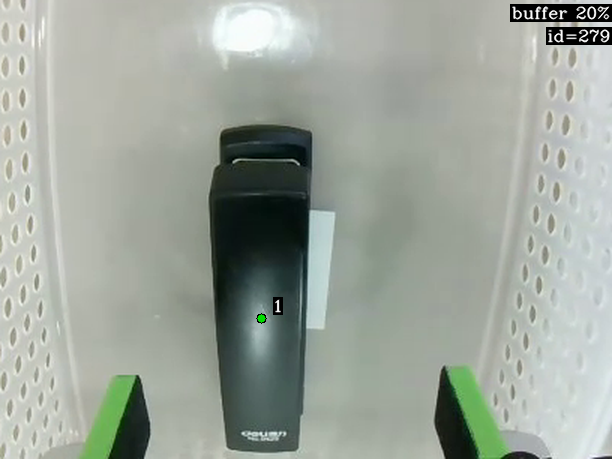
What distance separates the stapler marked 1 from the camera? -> 169 mm
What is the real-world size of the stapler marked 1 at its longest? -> 122 mm
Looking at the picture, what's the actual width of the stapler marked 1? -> 28 mm
